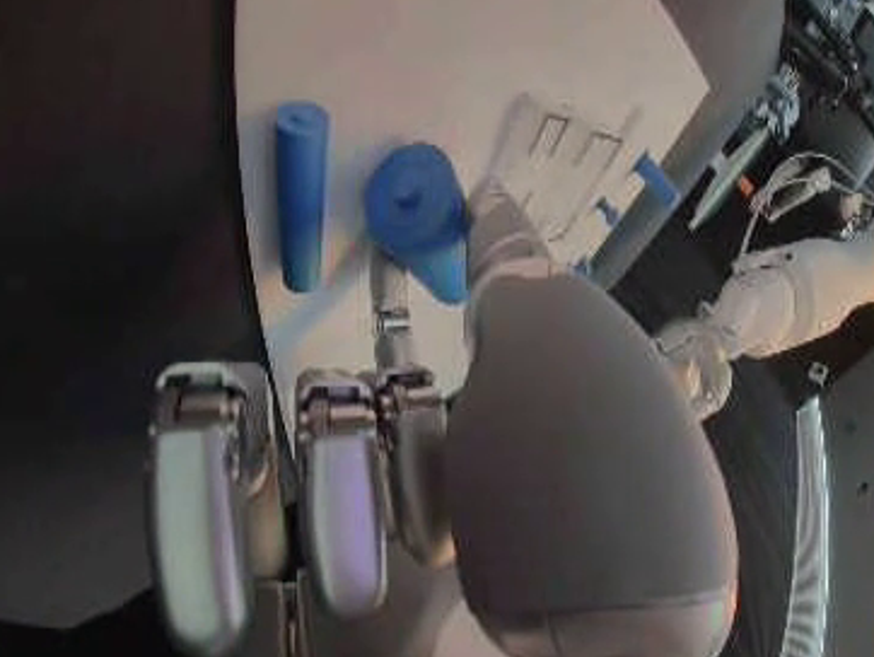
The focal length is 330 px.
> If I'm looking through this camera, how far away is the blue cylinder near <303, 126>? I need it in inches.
2.6 inches
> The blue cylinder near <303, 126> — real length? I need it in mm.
46 millimeters
